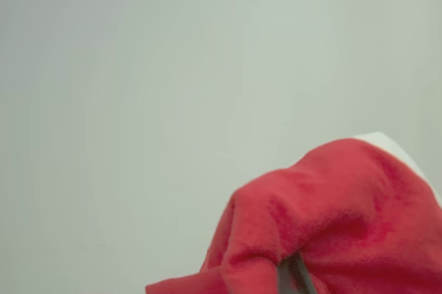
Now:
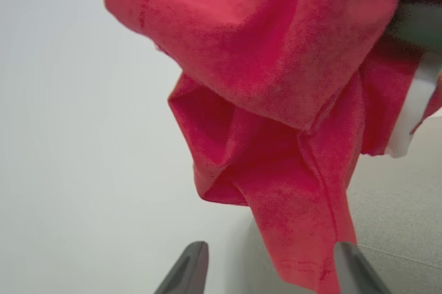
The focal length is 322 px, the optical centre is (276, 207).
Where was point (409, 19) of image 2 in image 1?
moved
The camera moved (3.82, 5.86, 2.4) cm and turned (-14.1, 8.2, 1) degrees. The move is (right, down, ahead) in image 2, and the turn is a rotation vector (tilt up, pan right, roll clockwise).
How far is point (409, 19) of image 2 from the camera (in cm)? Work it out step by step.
Match in image 1: it moved, so can't triangulate
Depth by eye ≈ 11.3 cm
